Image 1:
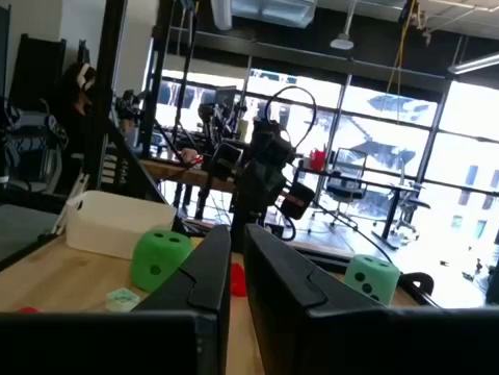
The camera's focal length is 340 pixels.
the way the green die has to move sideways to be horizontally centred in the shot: right.
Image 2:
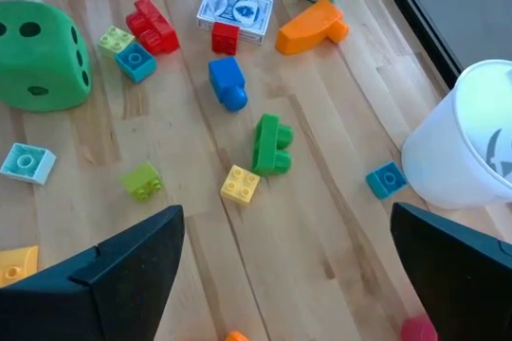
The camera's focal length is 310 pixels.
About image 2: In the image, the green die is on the left.
